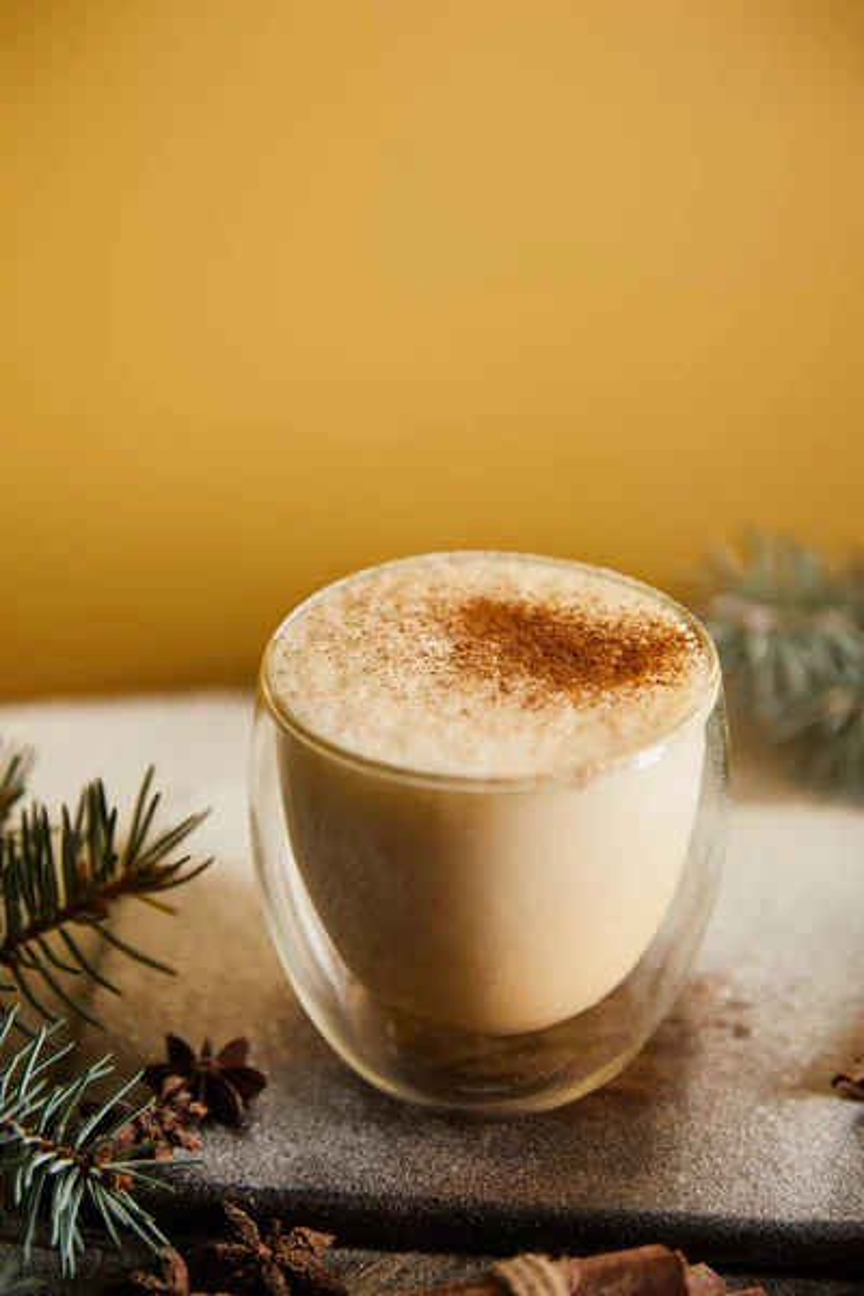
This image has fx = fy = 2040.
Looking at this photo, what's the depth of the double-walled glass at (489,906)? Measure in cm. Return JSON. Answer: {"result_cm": 36}
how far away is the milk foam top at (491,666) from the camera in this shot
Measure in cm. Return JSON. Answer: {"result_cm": 37}
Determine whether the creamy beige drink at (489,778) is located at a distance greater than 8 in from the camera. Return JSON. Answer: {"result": true}
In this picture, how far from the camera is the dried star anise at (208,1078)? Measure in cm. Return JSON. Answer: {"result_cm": 39}
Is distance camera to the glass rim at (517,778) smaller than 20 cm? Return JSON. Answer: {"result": false}
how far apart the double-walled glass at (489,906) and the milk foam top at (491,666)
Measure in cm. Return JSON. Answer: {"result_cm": 4}
